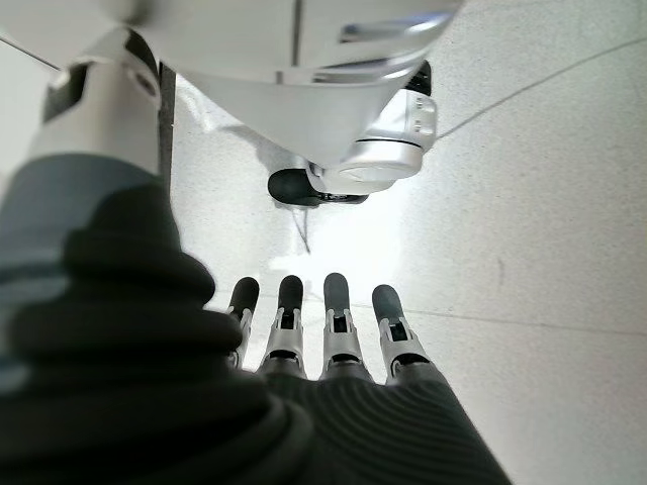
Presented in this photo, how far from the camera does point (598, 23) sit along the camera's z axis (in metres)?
0.617

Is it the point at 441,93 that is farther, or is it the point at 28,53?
the point at 441,93

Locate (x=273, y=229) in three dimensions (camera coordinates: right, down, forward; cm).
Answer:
(-5.1, 0.6, 56.5)

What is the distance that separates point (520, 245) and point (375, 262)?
0.271 metres

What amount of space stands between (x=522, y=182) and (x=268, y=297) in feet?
1.732

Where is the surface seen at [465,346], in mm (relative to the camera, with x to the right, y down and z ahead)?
(315, 230, 625)

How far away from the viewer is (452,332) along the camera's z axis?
2.061 ft

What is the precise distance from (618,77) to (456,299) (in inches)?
20.44

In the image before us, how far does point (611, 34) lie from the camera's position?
2.016 feet

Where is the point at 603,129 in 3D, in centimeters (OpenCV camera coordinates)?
(56.2, -18.2, 60.9)

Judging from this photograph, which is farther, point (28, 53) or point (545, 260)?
point (545, 260)

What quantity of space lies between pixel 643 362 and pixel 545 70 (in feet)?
1.895

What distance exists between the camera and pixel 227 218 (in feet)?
1.881

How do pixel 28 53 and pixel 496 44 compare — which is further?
pixel 496 44

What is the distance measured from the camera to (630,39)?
24.00 inches

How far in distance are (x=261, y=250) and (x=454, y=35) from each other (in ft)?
1.829

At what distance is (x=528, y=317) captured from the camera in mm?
607

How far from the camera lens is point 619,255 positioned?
60.5 cm

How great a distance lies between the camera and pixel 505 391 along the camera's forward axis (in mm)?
617

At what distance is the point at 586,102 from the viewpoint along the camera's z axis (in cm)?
61.7

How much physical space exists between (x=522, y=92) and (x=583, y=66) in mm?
122
